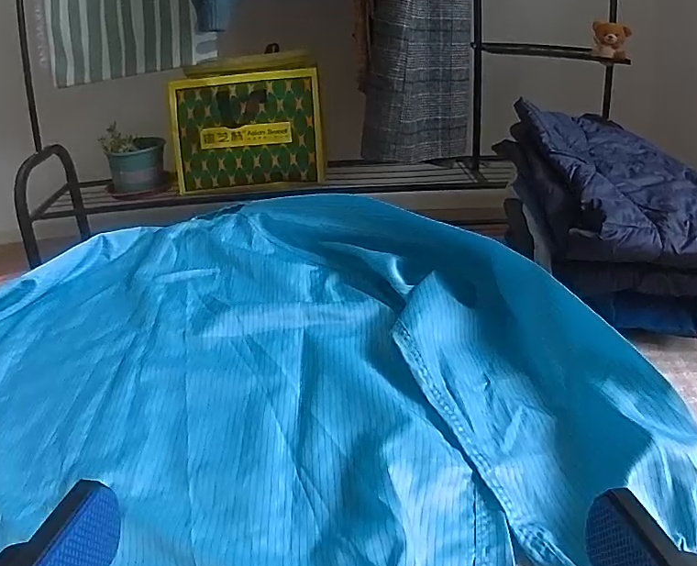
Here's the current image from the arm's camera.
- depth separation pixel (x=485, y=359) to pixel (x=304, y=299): 0.117 m
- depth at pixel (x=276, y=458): 0.402 m
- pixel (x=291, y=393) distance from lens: 0.468 m
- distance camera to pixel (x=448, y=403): 0.437 m
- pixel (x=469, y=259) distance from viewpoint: 0.561 m
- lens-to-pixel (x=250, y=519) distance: 0.350 m
